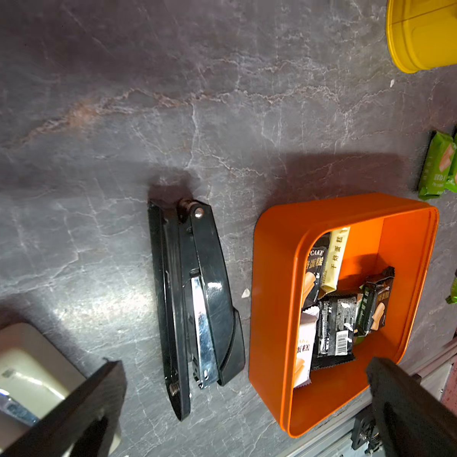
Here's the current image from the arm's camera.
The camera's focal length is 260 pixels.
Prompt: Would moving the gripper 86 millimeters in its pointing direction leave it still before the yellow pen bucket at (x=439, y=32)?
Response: yes

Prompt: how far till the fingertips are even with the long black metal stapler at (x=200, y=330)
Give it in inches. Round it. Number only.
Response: 3

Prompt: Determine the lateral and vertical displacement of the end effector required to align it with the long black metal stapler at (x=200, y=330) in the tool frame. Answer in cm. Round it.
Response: left 3, down 6

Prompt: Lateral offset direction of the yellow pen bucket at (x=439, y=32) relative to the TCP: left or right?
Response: right

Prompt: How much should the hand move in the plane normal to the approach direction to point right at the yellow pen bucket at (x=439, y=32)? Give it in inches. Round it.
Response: right 6, up 5

